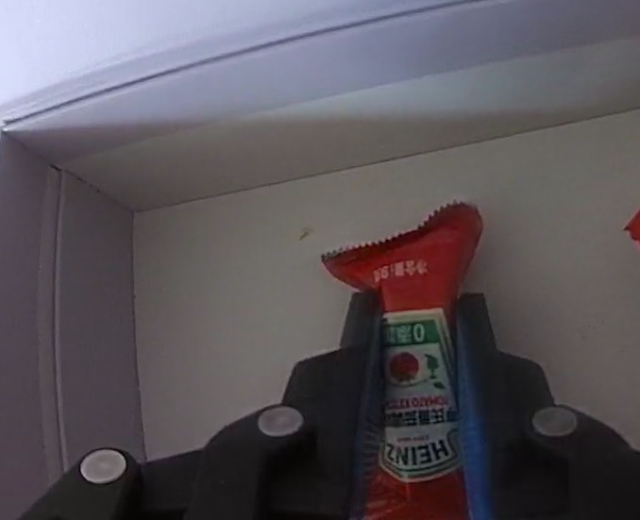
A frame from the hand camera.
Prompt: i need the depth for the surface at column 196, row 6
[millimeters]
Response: About 92 mm from the camera.

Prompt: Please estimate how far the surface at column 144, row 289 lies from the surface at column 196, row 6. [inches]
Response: Somewhere around 3.4 in.

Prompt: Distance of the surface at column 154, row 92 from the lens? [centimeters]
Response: The depth is 10.7 cm.

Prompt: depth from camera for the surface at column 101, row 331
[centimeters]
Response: About 13.9 cm from the camera.

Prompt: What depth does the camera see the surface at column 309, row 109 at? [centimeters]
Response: 11.8 cm from the camera.

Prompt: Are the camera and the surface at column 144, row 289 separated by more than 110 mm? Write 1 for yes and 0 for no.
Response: 1

